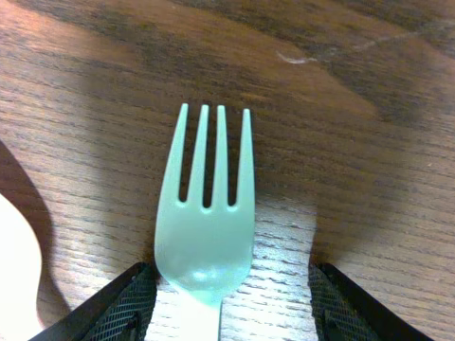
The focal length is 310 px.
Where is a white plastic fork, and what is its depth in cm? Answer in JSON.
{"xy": [204, 235], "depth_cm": 7.8}
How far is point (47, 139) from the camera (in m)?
0.083
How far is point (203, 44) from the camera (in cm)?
7.3
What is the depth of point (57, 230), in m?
0.093
